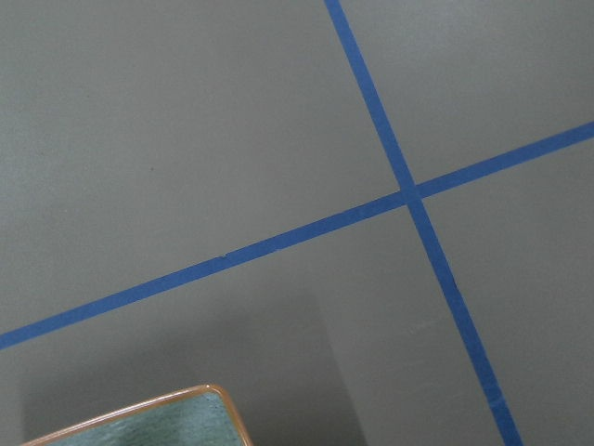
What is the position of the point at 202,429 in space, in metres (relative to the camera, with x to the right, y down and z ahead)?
(-0.049, 0.106, 0.222)

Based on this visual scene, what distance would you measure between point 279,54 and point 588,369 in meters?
0.291

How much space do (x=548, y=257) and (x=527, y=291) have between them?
2.6cm

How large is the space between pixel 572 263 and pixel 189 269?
24.9 centimetres

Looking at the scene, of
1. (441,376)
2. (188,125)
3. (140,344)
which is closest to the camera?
(441,376)

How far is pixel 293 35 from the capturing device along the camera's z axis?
319 mm

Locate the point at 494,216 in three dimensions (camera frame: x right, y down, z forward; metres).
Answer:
(0.128, -0.005, 0.280)

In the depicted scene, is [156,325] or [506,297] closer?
[506,297]

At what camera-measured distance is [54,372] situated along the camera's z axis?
0.297 meters

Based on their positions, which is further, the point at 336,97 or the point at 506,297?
the point at 336,97

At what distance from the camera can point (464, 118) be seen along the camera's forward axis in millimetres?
293

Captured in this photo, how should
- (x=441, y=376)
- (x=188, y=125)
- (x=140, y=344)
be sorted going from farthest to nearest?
1. (x=188, y=125)
2. (x=140, y=344)
3. (x=441, y=376)

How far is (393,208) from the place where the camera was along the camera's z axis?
28.9cm

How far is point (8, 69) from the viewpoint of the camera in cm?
34.3

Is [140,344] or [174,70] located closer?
[140,344]

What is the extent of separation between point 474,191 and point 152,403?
23.2 centimetres

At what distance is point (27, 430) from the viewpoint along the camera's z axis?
0.292m

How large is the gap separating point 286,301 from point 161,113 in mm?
166

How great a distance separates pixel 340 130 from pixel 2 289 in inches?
10.61

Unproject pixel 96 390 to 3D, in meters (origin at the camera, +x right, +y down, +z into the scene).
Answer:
(-0.135, 0.112, 0.291)

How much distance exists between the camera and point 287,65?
31.5cm

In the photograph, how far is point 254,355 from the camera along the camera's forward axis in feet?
0.929

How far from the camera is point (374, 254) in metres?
0.285
